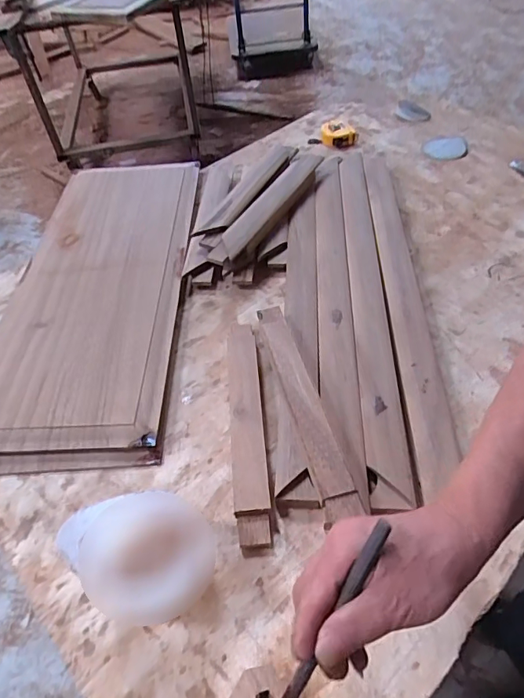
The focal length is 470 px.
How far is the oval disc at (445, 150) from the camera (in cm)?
100.7
